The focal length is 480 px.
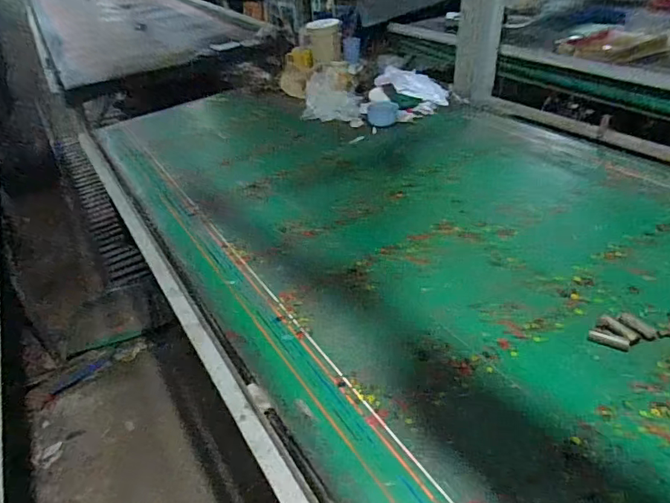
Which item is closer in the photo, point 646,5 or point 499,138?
point 499,138

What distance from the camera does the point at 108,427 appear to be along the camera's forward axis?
5.711ft

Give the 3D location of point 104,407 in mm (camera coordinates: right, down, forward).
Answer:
(-871, 586, 1784)

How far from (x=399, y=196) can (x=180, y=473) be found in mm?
1189

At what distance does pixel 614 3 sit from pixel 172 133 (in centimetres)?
210.7

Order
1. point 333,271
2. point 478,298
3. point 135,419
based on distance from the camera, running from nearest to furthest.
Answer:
1. point 478,298
2. point 333,271
3. point 135,419

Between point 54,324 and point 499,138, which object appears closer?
point 499,138

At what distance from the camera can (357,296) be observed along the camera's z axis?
37.84 inches

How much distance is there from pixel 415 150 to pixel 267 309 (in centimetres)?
79.0

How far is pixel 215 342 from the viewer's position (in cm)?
89.9

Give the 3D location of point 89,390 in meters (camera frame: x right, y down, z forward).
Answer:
(-0.949, 0.535, 1.822)

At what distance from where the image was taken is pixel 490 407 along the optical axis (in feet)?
2.450

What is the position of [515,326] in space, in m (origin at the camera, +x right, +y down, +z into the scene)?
(0.317, 0.133, 0.870)

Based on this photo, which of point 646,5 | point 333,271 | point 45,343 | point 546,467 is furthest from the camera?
point 646,5

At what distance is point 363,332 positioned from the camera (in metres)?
0.885

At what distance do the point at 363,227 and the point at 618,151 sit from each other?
0.777 meters

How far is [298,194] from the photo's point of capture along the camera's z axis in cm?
133.8

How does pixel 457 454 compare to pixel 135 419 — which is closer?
pixel 457 454

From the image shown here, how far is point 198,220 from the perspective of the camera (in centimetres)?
123.4

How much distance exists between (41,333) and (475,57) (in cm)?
208.0

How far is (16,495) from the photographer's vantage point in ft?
5.083

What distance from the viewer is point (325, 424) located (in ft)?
2.413

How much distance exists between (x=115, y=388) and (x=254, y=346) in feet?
4.103
